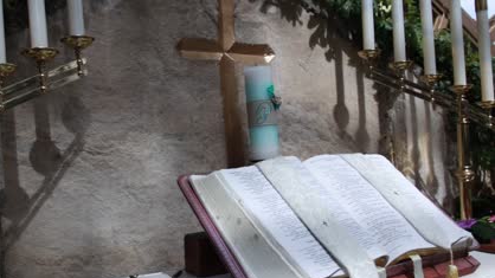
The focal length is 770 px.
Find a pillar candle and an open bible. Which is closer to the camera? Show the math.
Pillar candle: at (261, 114), depth ≈ 168.6 cm
Open bible: at (322, 220), depth ≈ 137.2 cm
Comparison: 137.2 < 168.6
Closer to the camera: open bible
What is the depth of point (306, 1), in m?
2.103
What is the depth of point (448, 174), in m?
2.291
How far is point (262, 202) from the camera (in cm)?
139.9
